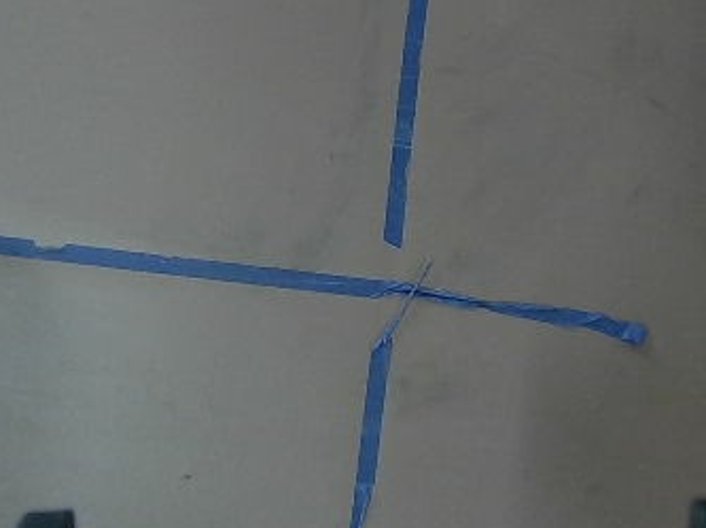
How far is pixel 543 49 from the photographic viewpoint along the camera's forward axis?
520 millimetres

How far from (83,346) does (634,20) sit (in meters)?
0.340

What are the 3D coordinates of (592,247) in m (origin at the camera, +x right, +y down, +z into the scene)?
(0.125, -0.009, 0.525)

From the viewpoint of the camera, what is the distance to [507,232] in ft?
1.718

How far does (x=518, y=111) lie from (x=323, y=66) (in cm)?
10.6

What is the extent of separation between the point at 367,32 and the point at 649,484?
0.277 meters

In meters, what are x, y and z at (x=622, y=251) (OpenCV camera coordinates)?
(0.141, -0.007, 0.525)

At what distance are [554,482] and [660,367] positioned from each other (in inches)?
3.19

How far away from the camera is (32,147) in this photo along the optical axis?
1.698ft

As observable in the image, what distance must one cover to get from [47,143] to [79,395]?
135 mm

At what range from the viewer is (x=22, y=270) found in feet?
1.707

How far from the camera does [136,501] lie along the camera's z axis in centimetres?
52.6

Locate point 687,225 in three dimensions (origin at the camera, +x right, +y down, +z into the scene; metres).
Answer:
(0.175, -0.021, 0.525)

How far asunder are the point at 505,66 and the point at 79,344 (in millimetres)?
270

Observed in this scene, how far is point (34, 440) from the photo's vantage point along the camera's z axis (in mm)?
524

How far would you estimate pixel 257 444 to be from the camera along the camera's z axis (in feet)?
1.725

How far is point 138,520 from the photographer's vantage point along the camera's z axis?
1.726ft

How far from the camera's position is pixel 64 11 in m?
0.515
